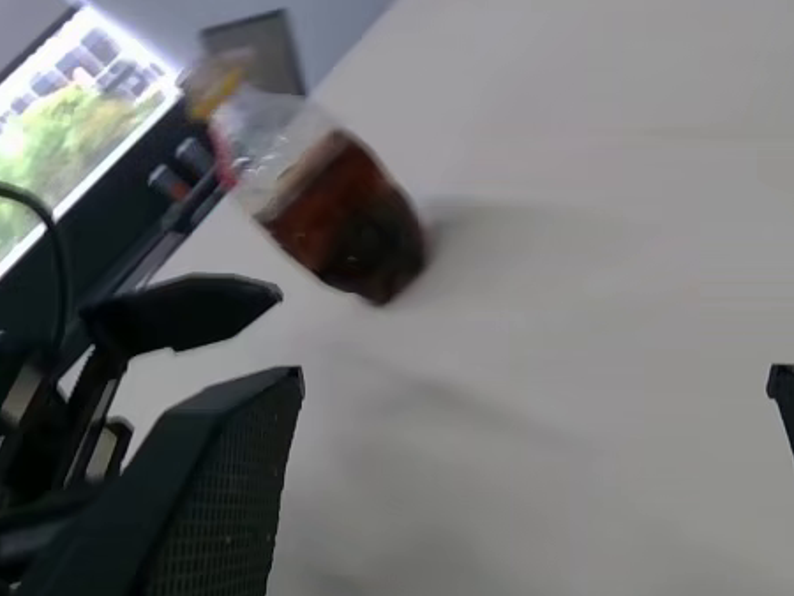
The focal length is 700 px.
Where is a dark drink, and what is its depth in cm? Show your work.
Pixel: (343, 226)
Opposite edges: (195, 68), (408, 281)
Span in the image = sqrt((408 - 195)**2 + (281 - 68)**2) = 301 px
Actual span ~ 15.1 cm
Distance = focal length * actual span / span in the image = 700 * 15.1 / 301 = 35.1 cm
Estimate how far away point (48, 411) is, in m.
0.214
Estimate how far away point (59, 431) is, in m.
0.217
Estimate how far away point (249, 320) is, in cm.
25.4
